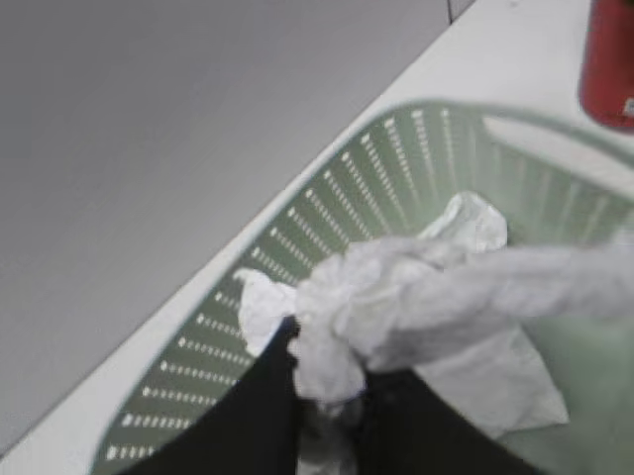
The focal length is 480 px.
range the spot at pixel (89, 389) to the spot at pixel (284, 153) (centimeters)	18.5
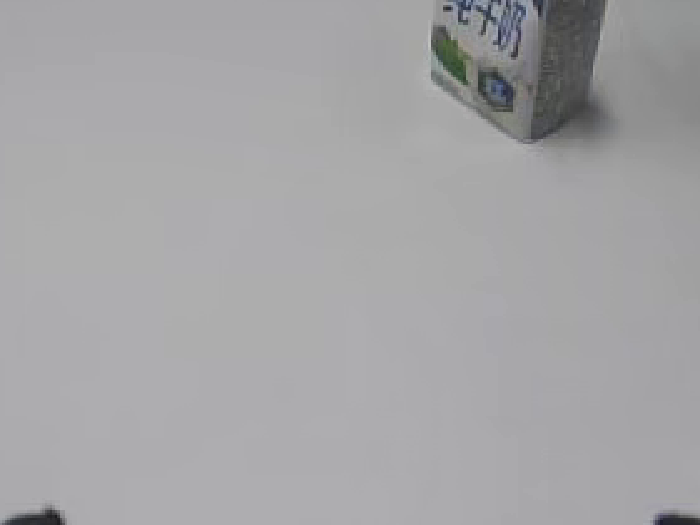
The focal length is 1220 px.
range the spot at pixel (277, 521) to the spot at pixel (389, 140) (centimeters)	19.3
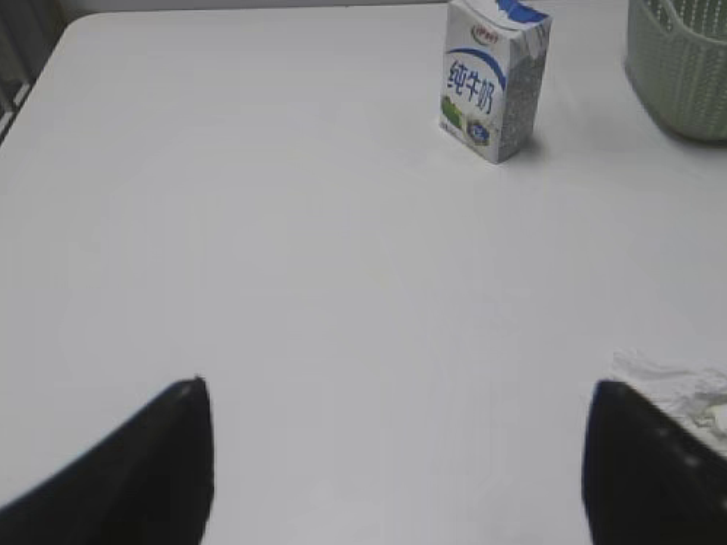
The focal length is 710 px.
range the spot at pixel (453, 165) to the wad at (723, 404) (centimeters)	24.1
